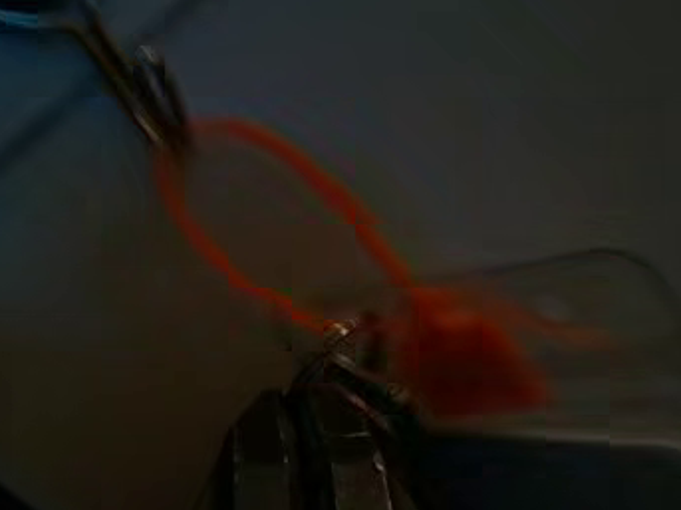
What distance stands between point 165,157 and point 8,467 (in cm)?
4.5

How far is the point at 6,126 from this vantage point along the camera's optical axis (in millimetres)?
98

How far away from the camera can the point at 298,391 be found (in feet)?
0.323

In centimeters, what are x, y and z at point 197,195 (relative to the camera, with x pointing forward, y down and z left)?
(10.5, -0.8, 1.9)

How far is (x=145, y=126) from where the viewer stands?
103mm

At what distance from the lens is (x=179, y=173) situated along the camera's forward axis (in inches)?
4.13

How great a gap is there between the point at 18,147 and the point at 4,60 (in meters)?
0.012

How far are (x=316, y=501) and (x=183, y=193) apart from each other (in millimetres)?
45

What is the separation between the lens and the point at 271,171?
0.356ft

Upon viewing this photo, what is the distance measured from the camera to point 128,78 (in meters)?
0.103

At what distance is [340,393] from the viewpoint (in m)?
0.097

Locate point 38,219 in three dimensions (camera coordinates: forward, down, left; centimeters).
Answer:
(9.8, -0.5, 3.8)

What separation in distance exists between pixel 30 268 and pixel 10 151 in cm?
1.5

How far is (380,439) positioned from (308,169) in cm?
3.9

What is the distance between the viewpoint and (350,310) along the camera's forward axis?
107 millimetres

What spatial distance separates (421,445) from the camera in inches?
4.08

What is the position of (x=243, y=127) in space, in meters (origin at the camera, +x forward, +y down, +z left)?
(0.108, -0.017, 0.013)
